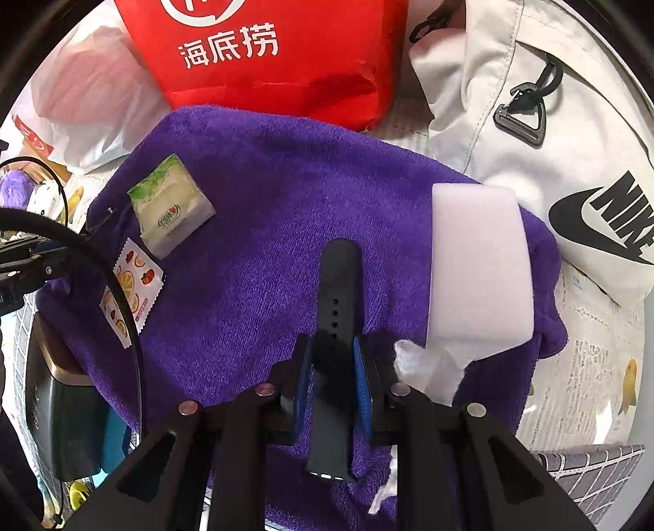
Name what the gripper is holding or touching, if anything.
A black strap with holes
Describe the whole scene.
A purple towel is spread out in the middle, with a white sponge-like block, small packets and some crumpled white tissue or plastic on it. A red bag with white Chinese lettering, a white plastic bag and a white Nike bag sit around it, with printed paper at the right. A black gripper reaches in from the bottom of the view.
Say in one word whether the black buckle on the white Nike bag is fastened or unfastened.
Unfastened
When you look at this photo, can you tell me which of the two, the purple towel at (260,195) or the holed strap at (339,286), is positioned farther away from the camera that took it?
The purple towel.
